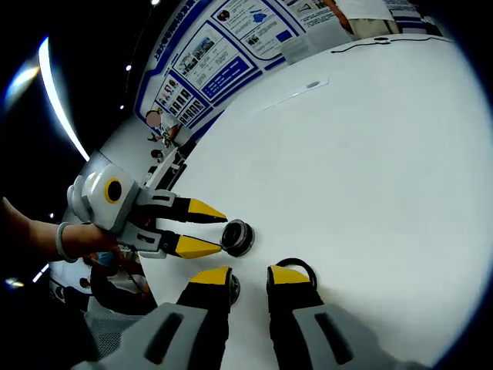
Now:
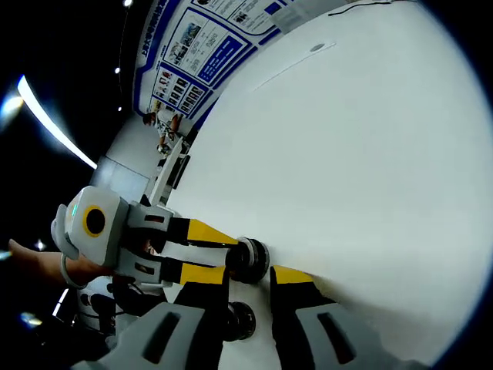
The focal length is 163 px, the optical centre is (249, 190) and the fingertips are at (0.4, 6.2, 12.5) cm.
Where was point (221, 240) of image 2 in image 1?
[214, 214]
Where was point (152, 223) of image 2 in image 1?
[158, 201]
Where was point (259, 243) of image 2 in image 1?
[249, 226]
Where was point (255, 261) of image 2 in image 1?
[243, 239]
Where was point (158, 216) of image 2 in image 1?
[164, 196]
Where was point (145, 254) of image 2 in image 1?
[147, 228]
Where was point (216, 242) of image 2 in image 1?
[210, 215]
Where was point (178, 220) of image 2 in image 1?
[181, 199]
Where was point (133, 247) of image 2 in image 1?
[137, 222]
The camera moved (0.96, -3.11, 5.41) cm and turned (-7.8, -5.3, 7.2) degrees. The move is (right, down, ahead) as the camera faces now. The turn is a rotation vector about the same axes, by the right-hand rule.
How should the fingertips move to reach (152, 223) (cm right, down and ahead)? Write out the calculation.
In image 1: (158, 201)
Lens distortion: significant, but it mostly cancels in the depth
With the camera's turn undone = (158, 201) rotated by (7.8, 5.3, -7.2) degrees = (178, 189)
Shift in y = 189 − 223 = -34 px
Pixels from centre = 189 − 190 = -1 px
Depth = (focal length × move down − pixels from centre × move ahead) / shift = (163 × (-3.11) − (-1) × 5.41) / (-34) = (-506.93 − (-5.41)) / (-34) = -501.52 / (-34) = 14.8 cm
Right of the camera ≈ -10.3 cm
Down from the camera ≈ 3.4 cm
Offset = (right, down, depth) − fingertips = (-10.3, 3.4, 14.8) − (0.4, 6.2, 12.5) = (-10.7, -2.8, 2.3) cm
Would closing now pinch that exact spot? no
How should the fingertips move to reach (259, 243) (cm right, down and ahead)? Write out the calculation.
In image 1: (249, 226)
Lens distortion: small
With the camera's turn undone = (249, 226) rotated by (7.8, 5.3, -7.2) degrees = (267, 202)
Shift in y = 202 − 243 = -41 px
Pixels from centre = 202 − 190 = 12 px
Depth = (focal length × move down − pixels from centre × move ahead) / shift = (163 × (-3.11) − 12 × 5.41) / (-41) = (-506.93 − 64.92) / (-41) = -571.85 / (-41) = 13.9 cm
Right of the camera ≈ 0.9 cm
Down from the camera ≈ 4.7 cm
Offset = (right, down, depth) − fingertips = (0.9, 4.7, 13.9) − (0.4, 6.2, 12.5) = (0.5, -1.5, 1.4) cm
Would closing now pinch that exact spot? maybe
